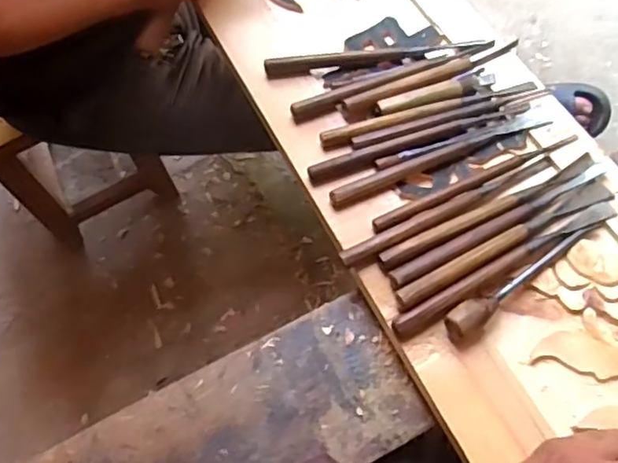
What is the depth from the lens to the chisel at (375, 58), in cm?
73.0
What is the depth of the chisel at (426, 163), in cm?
64.8
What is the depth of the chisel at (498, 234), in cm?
59.0
